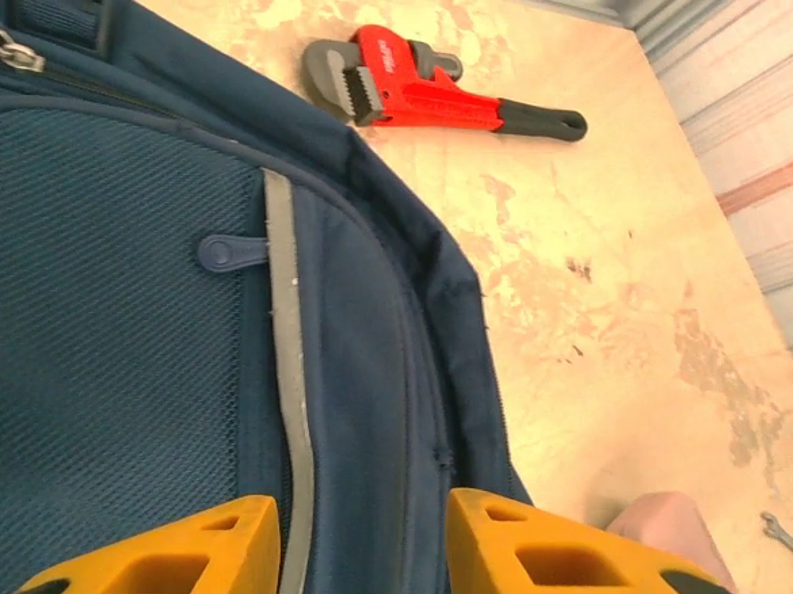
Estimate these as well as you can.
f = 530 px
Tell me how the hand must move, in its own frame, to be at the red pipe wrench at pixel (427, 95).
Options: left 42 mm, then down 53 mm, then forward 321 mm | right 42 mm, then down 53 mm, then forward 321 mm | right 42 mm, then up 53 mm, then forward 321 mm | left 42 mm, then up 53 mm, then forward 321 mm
right 42 mm, then up 53 mm, then forward 321 mm

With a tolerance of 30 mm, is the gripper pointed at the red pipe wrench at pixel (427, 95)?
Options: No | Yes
No

